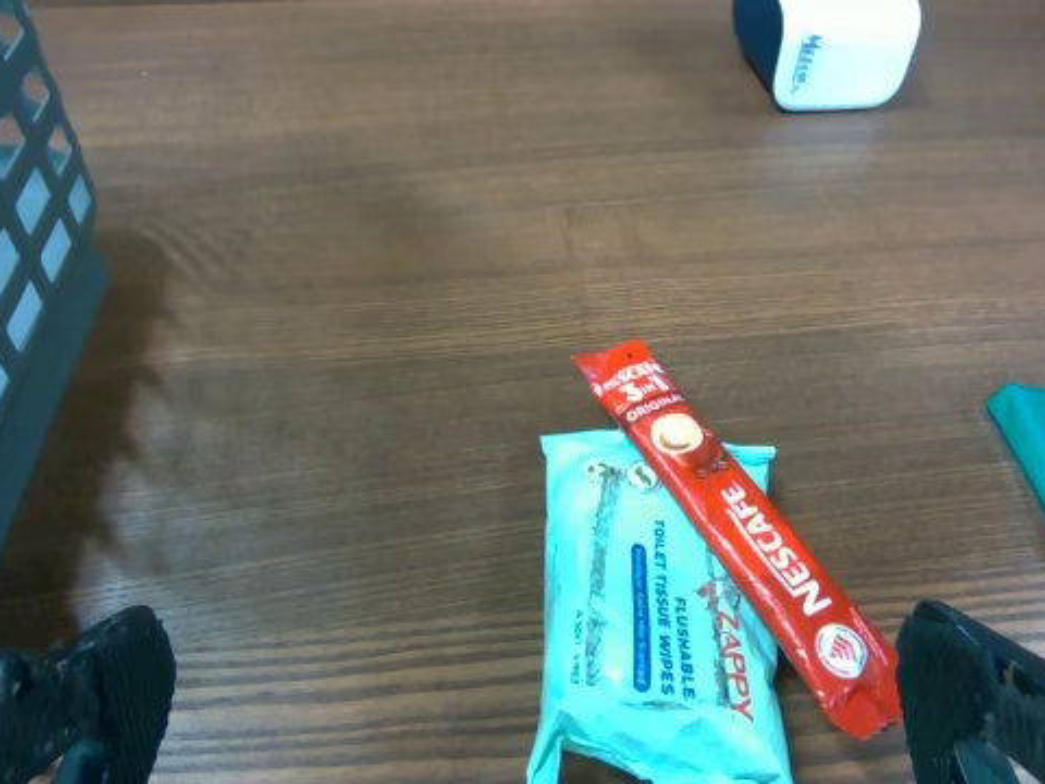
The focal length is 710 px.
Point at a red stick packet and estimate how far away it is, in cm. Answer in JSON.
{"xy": [843, 654], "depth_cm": 19.8}
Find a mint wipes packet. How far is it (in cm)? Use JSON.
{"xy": [658, 700], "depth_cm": 18.9}
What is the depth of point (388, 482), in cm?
26.9
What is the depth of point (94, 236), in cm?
35.4
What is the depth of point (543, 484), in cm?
27.2
